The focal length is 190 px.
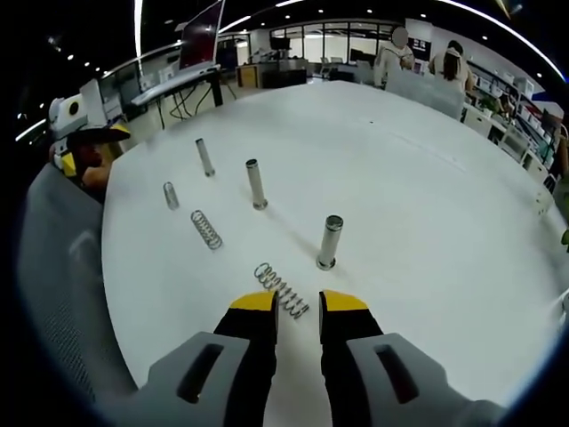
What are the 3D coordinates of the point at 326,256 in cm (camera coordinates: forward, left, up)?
(14.2, -2.7, -3.8)

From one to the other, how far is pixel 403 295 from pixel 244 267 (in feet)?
0.47

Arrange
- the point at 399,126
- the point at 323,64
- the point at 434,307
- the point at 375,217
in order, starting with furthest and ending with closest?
the point at 323,64
the point at 399,126
the point at 375,217
the point at 434,307

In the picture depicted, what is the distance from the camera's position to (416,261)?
148mm

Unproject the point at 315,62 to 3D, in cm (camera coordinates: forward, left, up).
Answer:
(406.4, -62.7, 407.0)

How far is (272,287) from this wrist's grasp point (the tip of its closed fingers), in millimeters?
28

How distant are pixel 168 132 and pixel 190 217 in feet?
1.38

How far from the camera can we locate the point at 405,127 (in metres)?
0.39

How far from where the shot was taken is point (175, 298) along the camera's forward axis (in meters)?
0.13

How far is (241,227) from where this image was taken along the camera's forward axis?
18.9 cm

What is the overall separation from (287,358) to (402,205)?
0.20 m

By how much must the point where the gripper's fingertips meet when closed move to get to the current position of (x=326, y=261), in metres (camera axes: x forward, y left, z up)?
(0.022, -0.024, 0.019)

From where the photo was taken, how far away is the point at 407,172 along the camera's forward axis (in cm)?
24.9

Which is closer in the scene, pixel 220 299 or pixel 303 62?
pixel 220 299

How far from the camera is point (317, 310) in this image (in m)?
0.13

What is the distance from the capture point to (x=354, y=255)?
0.16 metres

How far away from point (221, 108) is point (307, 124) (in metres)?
0.35

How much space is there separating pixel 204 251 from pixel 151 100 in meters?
0.44

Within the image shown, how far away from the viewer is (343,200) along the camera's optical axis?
0.691ft

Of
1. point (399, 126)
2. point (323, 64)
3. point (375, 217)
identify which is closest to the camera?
point (375, 217)

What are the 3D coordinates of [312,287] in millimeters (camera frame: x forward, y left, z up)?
(142, -16, -64)

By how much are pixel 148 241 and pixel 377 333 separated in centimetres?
24.1

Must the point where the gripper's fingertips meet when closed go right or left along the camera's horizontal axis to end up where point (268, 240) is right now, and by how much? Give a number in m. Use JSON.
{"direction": "left", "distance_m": 0.028}

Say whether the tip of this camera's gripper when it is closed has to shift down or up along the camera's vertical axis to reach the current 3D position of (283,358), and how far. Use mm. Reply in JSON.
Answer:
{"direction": "down", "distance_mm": 46}

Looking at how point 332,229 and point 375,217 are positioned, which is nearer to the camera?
point 332,229

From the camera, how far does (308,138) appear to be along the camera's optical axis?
1.071ft

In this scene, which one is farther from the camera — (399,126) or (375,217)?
(399,126)
